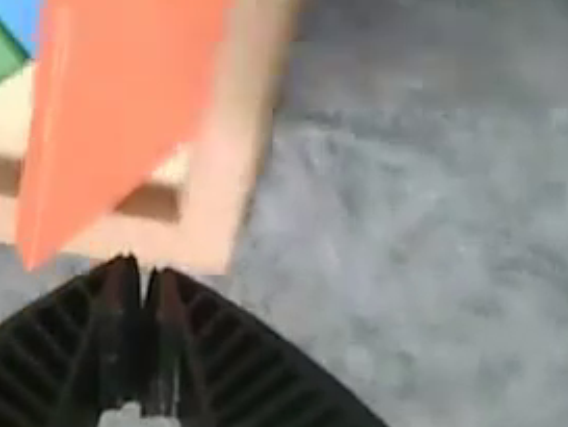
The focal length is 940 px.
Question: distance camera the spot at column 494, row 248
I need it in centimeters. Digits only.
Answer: 18.1

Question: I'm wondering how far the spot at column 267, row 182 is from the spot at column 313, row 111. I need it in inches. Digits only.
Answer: 0.6

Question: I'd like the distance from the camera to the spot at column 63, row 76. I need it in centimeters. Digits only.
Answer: 13.3

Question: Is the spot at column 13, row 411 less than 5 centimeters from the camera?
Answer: No.

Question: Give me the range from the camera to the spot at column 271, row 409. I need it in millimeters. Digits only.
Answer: 102

